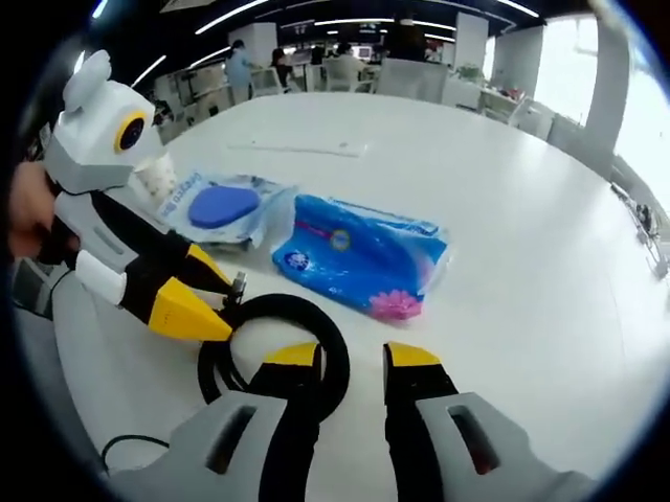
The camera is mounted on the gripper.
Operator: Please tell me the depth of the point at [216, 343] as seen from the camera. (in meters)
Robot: 0.129 meters
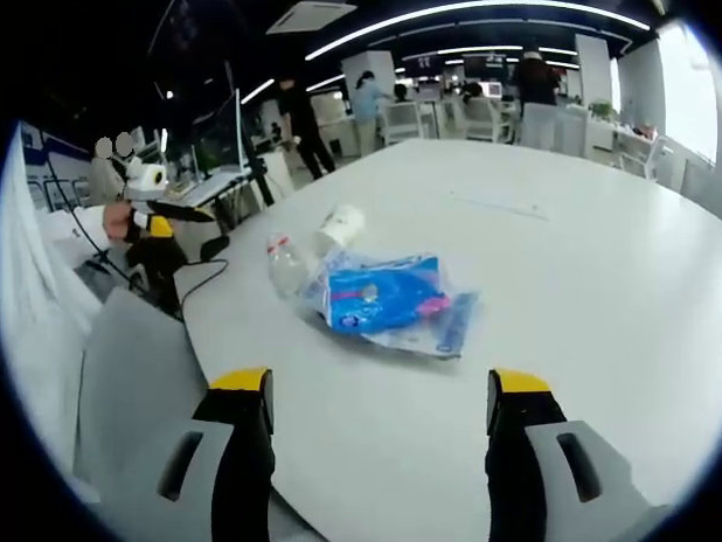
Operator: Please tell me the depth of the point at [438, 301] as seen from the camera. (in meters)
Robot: 0.261 meters
